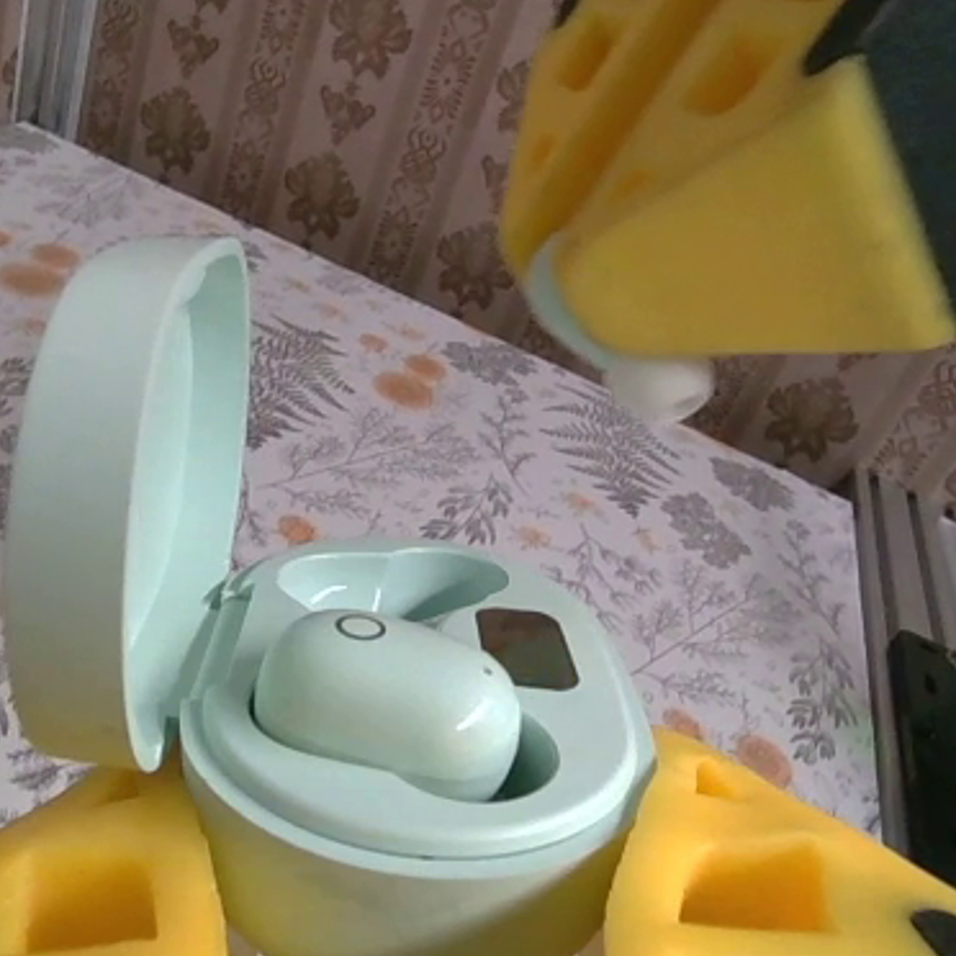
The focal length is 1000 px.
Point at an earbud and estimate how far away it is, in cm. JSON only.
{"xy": [353, 687], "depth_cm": 7.5}
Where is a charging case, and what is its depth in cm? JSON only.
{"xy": [394, 893], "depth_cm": 6.7}
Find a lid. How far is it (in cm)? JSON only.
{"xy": [124, 486], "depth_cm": 6.1}
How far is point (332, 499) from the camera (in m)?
0.518
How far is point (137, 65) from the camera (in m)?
0.833
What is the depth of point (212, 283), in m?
0.095
